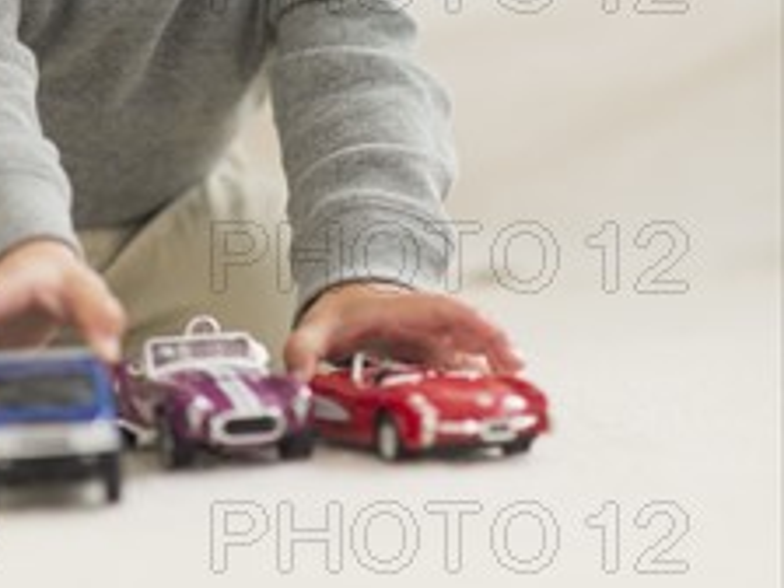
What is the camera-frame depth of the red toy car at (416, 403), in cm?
174.5
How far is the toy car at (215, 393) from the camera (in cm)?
174.5
